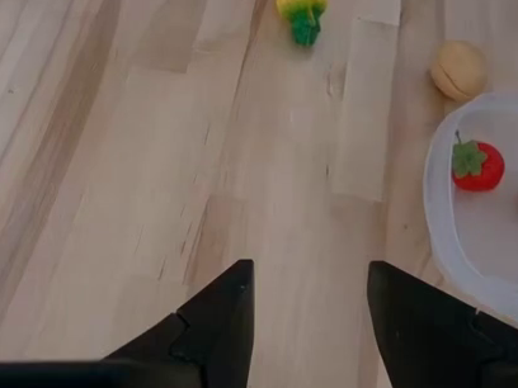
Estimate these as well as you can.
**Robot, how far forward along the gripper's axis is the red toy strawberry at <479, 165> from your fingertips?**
Around 20.9 centimeters

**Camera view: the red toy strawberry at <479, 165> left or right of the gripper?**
Right

